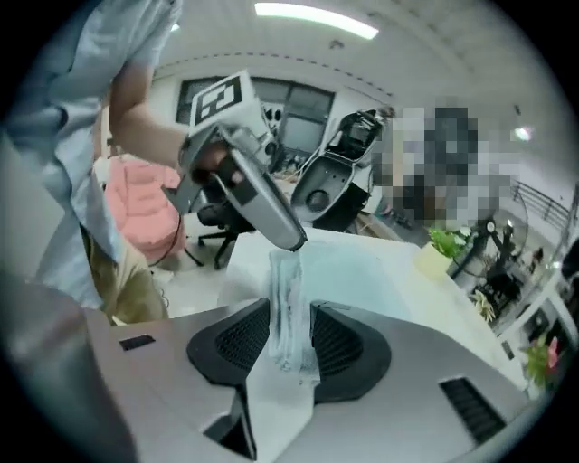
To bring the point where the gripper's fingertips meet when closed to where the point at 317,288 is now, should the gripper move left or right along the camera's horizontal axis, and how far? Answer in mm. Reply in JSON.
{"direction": "right", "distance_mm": 51}

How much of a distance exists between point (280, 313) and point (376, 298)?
0.582 feet

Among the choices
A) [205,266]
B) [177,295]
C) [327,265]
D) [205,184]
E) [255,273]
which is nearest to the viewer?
[205,184]

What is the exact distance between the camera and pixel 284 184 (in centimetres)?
256.8

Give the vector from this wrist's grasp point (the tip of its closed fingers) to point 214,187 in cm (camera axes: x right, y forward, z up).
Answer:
(-8.2, 3.8, 10.8)

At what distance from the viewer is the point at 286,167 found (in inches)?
114.35

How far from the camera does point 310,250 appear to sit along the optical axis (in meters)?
0.289

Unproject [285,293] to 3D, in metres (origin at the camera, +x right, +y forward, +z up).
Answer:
(-0.007, 0.184, -0.083)

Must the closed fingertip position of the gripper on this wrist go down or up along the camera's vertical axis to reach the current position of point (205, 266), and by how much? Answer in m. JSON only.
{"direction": "down", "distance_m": 0.223}

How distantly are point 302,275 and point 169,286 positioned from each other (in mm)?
1173

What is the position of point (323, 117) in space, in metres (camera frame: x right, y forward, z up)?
(0.709, 2.359, 2.523)

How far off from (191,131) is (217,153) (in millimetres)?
34

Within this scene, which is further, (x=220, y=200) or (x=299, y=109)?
(x=299, y=109)

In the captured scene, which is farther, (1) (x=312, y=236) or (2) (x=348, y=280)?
(1) (x=312, y=236)

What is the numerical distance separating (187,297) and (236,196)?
1.106 metres

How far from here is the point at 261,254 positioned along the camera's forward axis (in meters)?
0.244

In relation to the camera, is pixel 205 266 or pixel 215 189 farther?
pixel 205 266

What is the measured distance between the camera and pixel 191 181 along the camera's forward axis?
4.18 inches

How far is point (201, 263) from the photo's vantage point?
1.059 meters

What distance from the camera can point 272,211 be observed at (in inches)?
4.48

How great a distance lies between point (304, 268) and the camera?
0.793ft

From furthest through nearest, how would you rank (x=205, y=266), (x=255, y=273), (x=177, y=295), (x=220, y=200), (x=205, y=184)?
(x=205, y=266) > (x=177, y=295) > (x=255, y=273) > (x=220, y=200) > (x=205, y=184)

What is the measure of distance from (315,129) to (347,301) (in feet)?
10.975

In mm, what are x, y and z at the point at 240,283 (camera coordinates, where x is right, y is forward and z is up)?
(-72, 184, -70)

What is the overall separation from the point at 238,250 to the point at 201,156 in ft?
0.565

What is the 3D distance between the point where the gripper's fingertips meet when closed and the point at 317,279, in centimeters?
13.2

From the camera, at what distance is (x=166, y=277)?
2.750 feet
